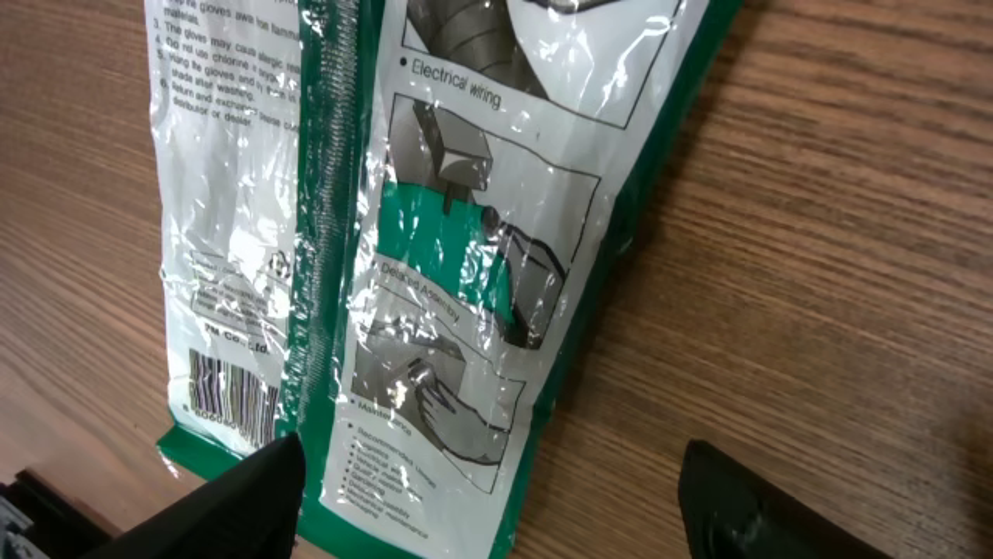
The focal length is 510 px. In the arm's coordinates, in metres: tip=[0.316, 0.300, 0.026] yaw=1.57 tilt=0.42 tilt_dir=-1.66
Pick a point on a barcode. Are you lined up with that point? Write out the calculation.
Barcode: pixel (233, 398)
Where the gripper would land: (532, 397)
Offset right in the picture ≈ -0.108 m
Offset up in the picture ≈ -0.035 m
Picture right, in the arm's axes = (cos(yaw), sin(yaw)) = (cos(1.57), sin(1.57)) = (0.001, 1.000)
Picture up, in the arm's axes = (-sin(yaw), cos(yaw)) = (-1.000, 0.001)
Move = offset right * picture right + offset up * picture up = -0.108 * (0.001, 1.000) + (-0.035) * (-1.000, 0.001) = (0.035, -0.108) m
New position = tip + move = (0.316, 0.300) + (0.035, -0.108) = (0.351, 0.192) m
Length of the move = sqrt(0.035^2 + (-0.108)^2) = 0.114 m
Lined up (within 0.02 m)? 0.114 >= 0.02, so no
